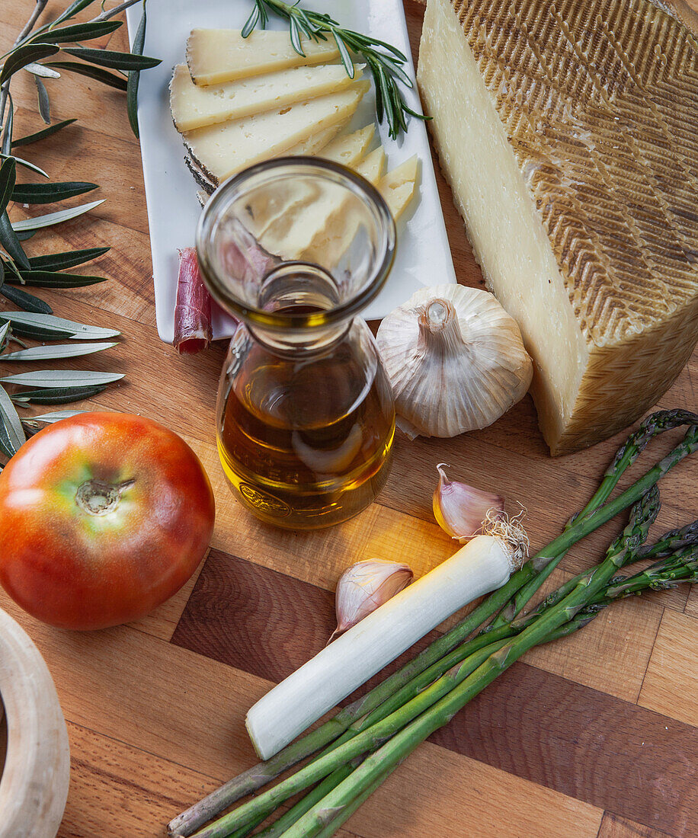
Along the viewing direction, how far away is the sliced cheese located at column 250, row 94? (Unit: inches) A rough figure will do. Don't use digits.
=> twenty inches
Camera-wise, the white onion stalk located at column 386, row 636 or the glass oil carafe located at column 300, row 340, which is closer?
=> the glass oil carafe
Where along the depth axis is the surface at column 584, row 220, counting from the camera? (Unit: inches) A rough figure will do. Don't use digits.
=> seventeen inches
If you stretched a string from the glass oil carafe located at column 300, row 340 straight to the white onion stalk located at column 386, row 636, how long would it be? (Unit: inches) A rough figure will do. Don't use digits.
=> five inches
